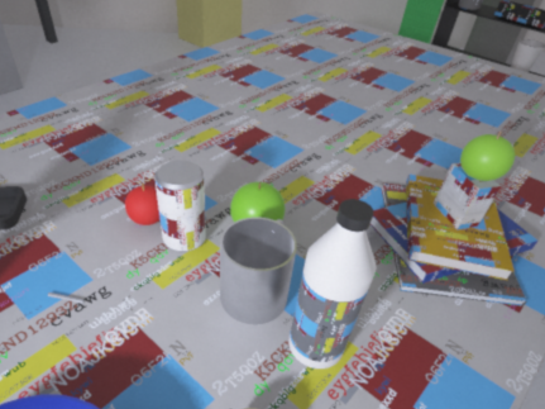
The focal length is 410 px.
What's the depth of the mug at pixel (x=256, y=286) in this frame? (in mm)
471

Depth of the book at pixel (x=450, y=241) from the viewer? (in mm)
607

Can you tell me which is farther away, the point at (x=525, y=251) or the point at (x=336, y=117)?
point at (x=336, y=117)

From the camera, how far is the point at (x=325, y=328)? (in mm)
429

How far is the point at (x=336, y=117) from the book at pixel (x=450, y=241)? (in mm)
457

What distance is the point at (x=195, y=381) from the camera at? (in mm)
450

